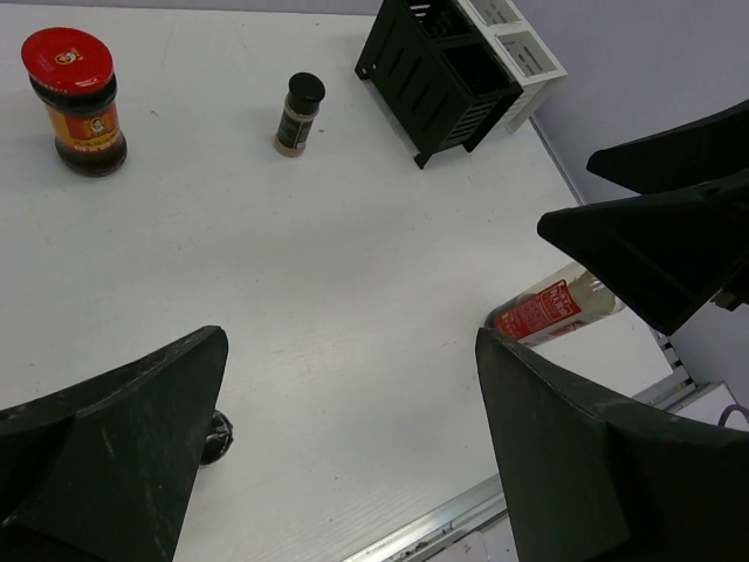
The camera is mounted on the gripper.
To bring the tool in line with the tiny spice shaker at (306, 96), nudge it left.
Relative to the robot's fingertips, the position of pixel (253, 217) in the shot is higher.
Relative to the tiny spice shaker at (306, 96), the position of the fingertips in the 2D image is lower.
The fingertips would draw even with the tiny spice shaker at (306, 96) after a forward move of 15.4 in.
